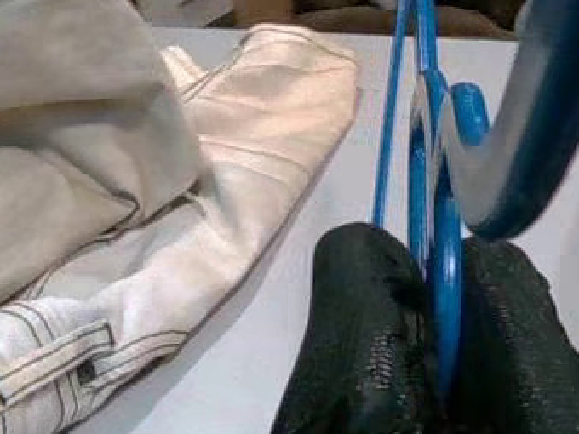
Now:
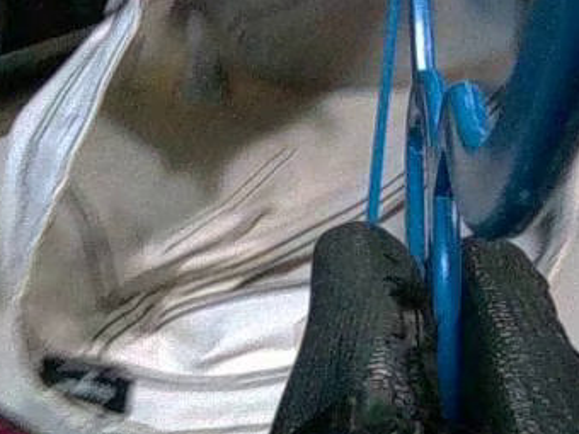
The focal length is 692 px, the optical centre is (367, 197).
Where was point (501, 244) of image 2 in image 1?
on the gripper
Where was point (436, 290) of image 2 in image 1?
on the gripper
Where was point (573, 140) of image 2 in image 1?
on the gripper
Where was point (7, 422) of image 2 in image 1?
out of view
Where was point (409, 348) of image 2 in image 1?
on the gripper
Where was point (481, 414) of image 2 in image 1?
on the gripper
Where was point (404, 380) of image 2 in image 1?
on the gripper
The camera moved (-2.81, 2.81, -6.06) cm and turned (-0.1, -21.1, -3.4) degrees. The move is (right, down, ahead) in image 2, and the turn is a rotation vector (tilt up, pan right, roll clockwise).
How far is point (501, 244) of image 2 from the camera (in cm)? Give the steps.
Match in image 1: it moves with the camera, so can't triangulate
Depth by eye ≈ 8.5 cm
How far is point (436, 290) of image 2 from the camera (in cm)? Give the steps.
Match in image 1: it moves with the camera, so can't triangulate
Depth by eye ≈ 8.1 cm
